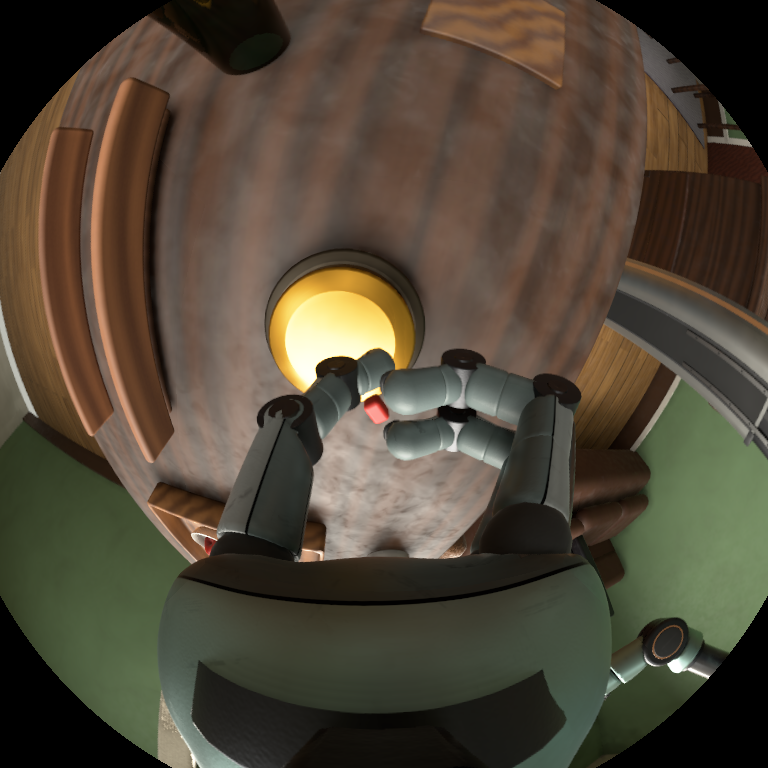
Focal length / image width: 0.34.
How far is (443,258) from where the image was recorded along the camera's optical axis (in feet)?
0.560

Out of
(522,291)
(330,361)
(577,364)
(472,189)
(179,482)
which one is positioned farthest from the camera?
(179,482)

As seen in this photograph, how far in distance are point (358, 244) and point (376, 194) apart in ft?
0.125

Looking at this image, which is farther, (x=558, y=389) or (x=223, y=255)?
(x=223, y=255)

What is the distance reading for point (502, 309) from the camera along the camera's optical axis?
0.629 feet

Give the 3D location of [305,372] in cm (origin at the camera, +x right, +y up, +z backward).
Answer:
(-5.4, 0.8, -17.6)

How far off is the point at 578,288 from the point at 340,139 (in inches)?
8.84

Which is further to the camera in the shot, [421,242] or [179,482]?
[179,482]

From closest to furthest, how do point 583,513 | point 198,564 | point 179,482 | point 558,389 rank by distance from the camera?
point 198,564, point 558,389, point 179,482, point 583,513

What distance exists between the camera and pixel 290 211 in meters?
0.147

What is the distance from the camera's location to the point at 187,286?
0.544ft

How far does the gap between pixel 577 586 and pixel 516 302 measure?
20.7cm

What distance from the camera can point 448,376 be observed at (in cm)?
8.4

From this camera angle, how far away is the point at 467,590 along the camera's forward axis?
0.085 feet

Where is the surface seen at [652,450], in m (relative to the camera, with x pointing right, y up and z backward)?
(1.968, -0.487, -1.172)

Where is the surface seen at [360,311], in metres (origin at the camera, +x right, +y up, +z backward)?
(-0.014, 0.044, -0.155)

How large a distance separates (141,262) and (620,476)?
1955mm

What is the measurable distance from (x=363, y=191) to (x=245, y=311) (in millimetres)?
125

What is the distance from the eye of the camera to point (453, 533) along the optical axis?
0.391m

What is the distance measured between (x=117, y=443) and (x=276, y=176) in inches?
17.69

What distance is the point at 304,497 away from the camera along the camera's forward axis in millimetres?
64

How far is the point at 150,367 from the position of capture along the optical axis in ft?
0.513
